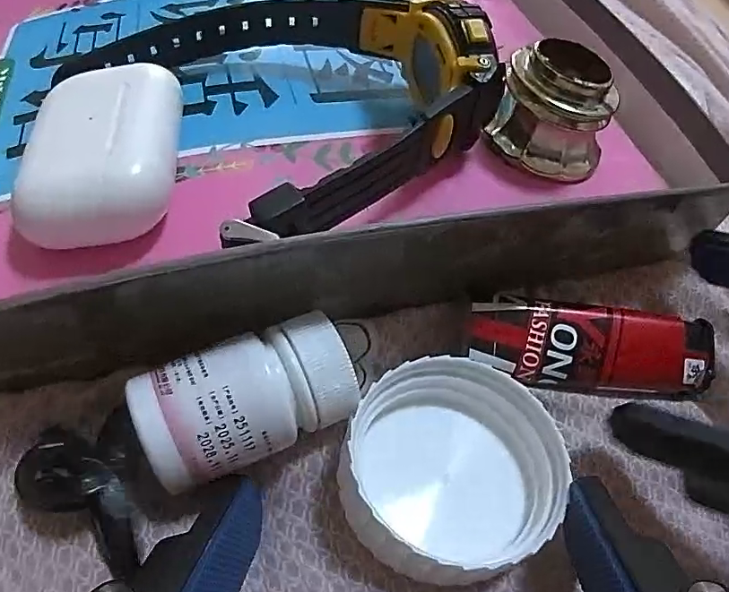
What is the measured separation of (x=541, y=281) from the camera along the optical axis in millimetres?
150

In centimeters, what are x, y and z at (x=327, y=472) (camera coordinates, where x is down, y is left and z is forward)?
(3.9, 0.8, 11.7)

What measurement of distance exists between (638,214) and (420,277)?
6.2cm

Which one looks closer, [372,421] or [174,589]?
[174,589]

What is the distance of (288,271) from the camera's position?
0.357 feet

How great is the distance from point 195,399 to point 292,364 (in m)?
0.02

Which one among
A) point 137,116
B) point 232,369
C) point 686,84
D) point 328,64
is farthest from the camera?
point 686,84

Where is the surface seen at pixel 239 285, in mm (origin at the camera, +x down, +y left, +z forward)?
(-2, 24, 107)

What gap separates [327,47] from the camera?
0.19 m

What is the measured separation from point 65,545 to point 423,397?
0.289ft

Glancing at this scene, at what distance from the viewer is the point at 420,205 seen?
0.15 m

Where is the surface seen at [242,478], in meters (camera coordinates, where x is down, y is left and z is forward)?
(0.037, 0.025, 0.107)

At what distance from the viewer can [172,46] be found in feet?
0.52

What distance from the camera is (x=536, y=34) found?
0.718 feet

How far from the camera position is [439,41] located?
0.14 m

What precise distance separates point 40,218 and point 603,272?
15.7cm

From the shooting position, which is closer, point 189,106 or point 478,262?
point 478,262

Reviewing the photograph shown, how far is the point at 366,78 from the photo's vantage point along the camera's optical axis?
181 millimetres

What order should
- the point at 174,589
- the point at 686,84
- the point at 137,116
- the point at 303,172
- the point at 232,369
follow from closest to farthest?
1. the point at 174,589
2. the point at 232,369
3. the point at 137,116
4. the point at 303,172
5. the point at 686,84

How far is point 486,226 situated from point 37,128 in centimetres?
11.9

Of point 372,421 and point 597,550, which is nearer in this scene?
point 597,550

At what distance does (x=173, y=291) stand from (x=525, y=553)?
0.284 feet

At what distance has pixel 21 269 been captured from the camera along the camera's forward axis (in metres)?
0.12
